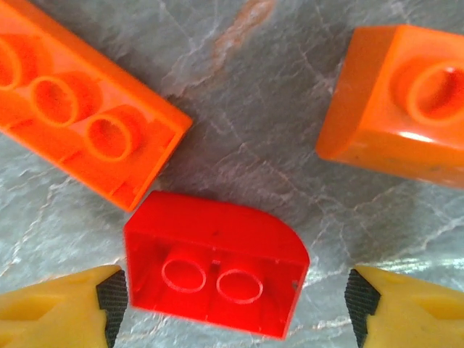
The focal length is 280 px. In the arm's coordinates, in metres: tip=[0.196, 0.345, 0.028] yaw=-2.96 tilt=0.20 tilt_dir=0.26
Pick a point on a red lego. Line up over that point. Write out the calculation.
Red lego: pixel (221, 264)
Where the gripper would land: (236, 278)
Error right in the image ≈ -0.003 m
Error up in the image ≈ 0.014 m
Image right, in the arm's axes = (cos(yaw), sin(yaw)) = (cos(-2.96), sin(-2.96)) = (-0.984, -0.181)
Image up, in the arm's axes = (-sin(yaw), cos(yaw)) = (0.181, -0.984)
Move = error right · image right + error up · image up = -0.003 · (-0.984, -0.181) + 0.014 · (0.181, -0.984) = (0.005, -0.013) m
New position = tip + move = (0.196, 0.345) + (0.005, -0.013) = (0.201, 0.332) m
Length of the move = √(0.005² + (-0.013)²) = 0.014 m
Lined up before the move (within 0.02 m)? 0.014 < 0.02, so yes
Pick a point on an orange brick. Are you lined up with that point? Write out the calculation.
Orange brick: pixel (71, 105)
Where the gripper would land: (236, 278)
Error right in the image ≈ -0.045 m
Error up in the image ≈ 0.055 m
Image right, in the arm's axes = (cos(yaw), sin(yaw)) = (cos(-2.96), sin(-2.96)) = (-0.984, -0.181)
Image up, in the arm's axes = (-sin(yaw), cos(yaw)) = (0.181, -0.984)
Move = error right · image right + error up · image up = -0.045 · (-0.984, -0.181) + 0.055 · (0.181, -0.984) = (0.054, -0.046) m
New position = tip + move = (0.196, 0.345) + (0.054, -0.046) = (0.250, 0.299) m
Length of the move = √(0.054² + (-0.046)²) = 0.071 m
Lined up (within 0.02 m)? 0.071 ≥ 0.02, so no
